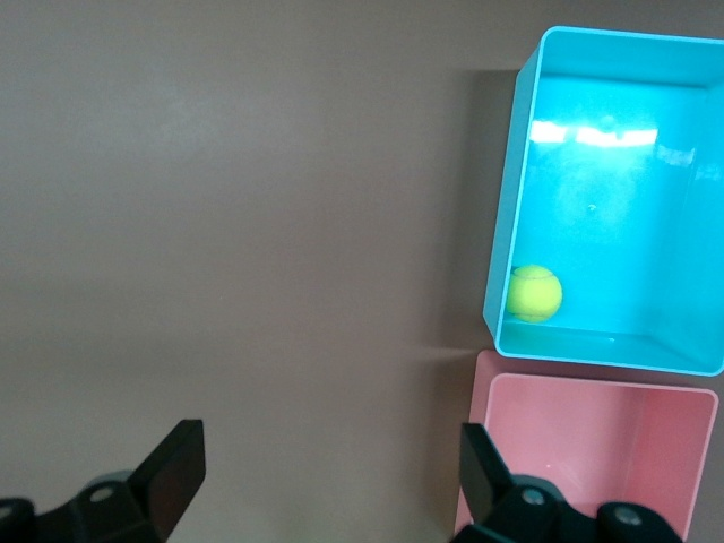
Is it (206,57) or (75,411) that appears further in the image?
(75,411)

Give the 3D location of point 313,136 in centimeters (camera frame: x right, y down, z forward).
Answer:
(-6.0, -16.1, 51.4)

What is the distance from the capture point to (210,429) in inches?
22.75

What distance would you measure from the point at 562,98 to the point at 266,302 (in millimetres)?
428

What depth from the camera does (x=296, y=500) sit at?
59.3 cm

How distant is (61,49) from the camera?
505 mm

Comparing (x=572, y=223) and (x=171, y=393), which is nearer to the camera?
(x=572, y=223)

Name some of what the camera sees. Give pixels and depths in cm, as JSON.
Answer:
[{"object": "pink bin", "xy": [679, 396], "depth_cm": 50.2}, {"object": "ball", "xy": [534, 294], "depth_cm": 49.0}]

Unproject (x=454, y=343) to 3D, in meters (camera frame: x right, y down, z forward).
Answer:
(0.113, 0.088, 0.552)

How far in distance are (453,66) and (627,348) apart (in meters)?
0.380

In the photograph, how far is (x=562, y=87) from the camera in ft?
1.646

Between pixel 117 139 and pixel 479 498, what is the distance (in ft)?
1.846

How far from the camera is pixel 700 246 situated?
488 millimetres

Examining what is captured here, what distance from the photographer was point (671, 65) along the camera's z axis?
0.448 metres

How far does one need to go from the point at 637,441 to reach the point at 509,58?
504mm

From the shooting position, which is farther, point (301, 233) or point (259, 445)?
point (259, 445)

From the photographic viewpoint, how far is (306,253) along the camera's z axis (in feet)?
1.764

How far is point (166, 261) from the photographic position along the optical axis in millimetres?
543
